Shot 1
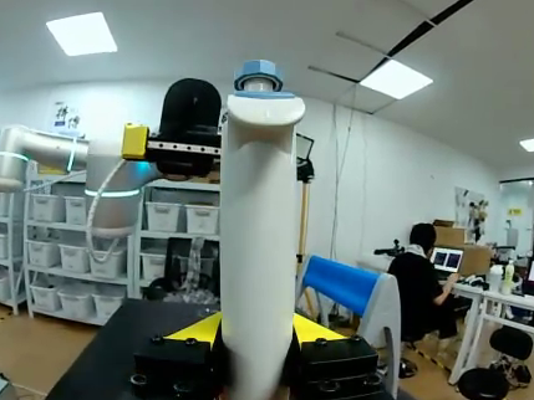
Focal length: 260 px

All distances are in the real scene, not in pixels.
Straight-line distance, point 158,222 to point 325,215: 5.8 feet.
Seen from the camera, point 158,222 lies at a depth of 6.5 feet.
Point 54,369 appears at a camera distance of 3.3 feet.
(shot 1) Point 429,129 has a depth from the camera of 11.0 feet.
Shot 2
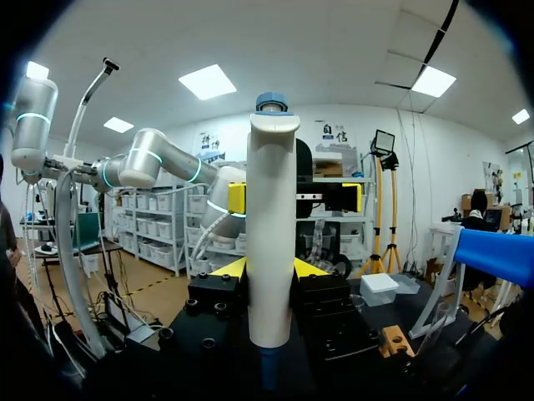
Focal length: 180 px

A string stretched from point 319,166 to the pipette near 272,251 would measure 7.0 feet.
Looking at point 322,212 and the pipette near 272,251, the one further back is point 322,212.
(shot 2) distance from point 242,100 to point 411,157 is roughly 8.9 feet
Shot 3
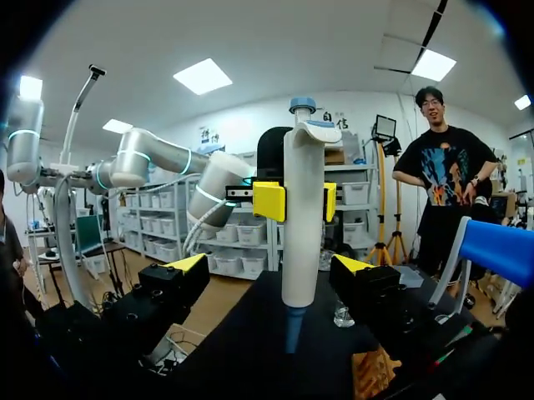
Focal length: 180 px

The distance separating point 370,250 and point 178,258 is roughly 8.6 feet.
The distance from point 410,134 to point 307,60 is 5.9 feet.
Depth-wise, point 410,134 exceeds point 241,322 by 5.0 feet.
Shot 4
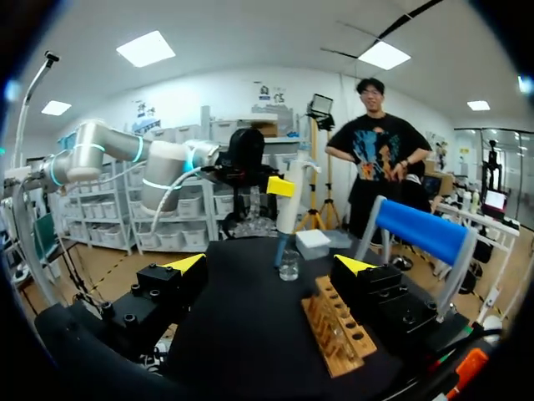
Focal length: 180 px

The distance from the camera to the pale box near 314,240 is 2.1 feet.
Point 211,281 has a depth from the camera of 1.7 feet.
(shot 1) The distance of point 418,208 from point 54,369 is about 14.2 feet.
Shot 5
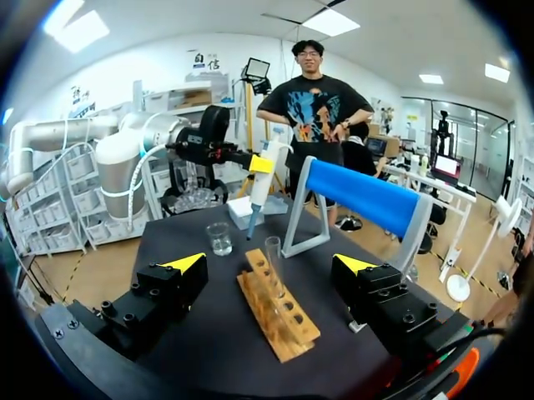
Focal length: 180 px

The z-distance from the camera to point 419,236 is 0.6 feet.
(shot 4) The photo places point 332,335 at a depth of 0.8 feet.
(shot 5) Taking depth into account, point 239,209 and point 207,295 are 1.1 feet apart.
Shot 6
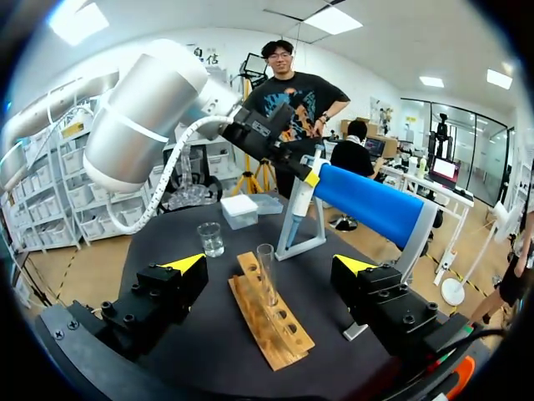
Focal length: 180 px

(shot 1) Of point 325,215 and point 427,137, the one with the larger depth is point 427,137.
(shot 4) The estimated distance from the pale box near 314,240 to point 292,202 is 1.4 feet.
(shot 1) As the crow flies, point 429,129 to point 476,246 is 6.0 feet.
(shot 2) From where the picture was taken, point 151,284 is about 5.5 feet away.
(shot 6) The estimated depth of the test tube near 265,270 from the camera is 0.7 feet.
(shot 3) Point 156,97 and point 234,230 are 7.7 feet apart.
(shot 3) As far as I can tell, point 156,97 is 6.5 feet from the camera.
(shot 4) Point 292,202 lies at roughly 0.9 feet from the camera.
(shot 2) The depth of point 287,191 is 0.3 feet.
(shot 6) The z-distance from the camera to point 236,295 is 1.1 feet.
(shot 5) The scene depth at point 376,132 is 10.8 feet.
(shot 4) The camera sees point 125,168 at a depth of 5.5 feet.
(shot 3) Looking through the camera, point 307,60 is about 5.2 feet away.
